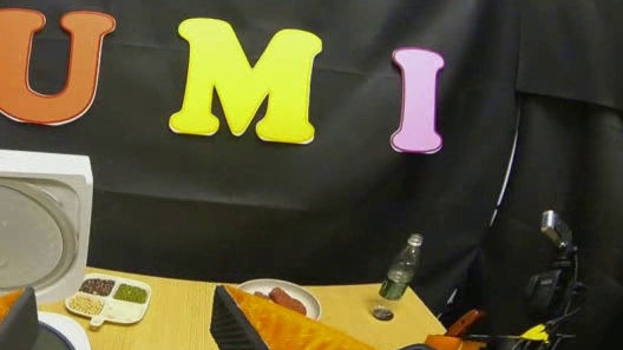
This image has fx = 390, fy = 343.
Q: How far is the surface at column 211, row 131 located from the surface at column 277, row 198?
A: 24.2 centimeters
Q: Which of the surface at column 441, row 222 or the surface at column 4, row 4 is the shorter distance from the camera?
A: the surface at column 4, row 4
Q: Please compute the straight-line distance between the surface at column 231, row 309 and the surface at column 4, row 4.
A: 87.8 centimeters
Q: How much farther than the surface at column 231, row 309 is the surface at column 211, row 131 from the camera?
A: 67.2 centimeters
